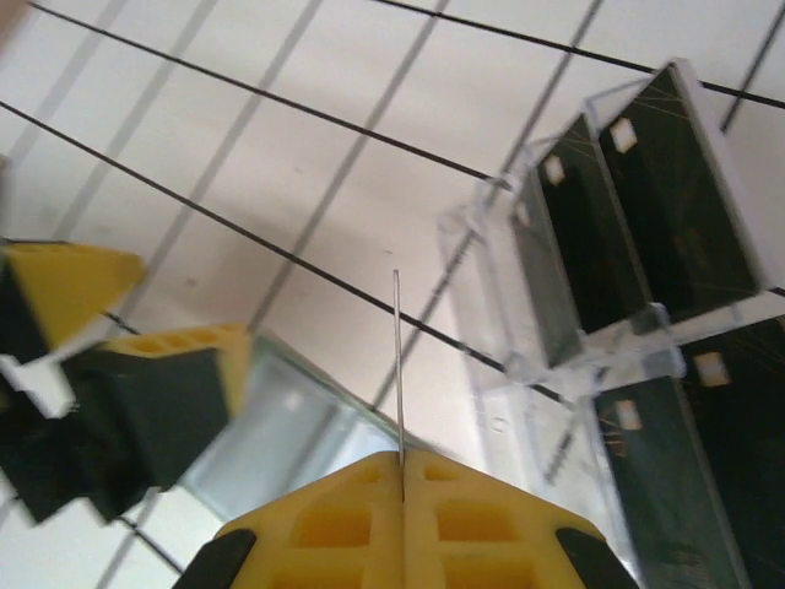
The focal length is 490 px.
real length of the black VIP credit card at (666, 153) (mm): 84
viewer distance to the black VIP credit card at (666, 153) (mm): 172
